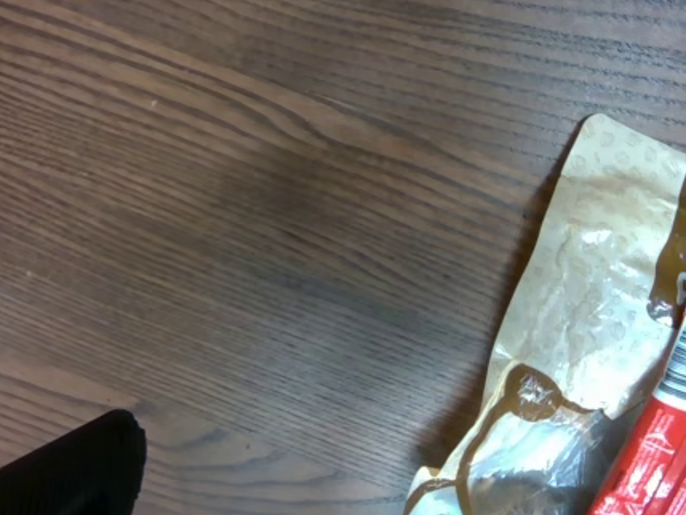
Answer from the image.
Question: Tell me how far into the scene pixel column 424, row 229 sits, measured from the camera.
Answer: It's about 21.1 centimetres away.

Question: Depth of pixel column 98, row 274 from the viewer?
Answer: Estimated at 24.9 centimetres.

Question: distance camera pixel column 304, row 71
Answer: It's roughly 20.5 centimetres from the lens.

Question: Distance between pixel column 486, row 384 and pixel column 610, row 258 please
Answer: 7.2 centimetres or so.

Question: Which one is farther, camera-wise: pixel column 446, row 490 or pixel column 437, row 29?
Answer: Looks like pixel column 446, row 490.

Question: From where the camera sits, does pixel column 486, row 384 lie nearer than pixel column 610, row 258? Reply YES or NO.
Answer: NO

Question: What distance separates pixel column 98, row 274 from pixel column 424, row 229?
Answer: It's about 14.9 centimetres.

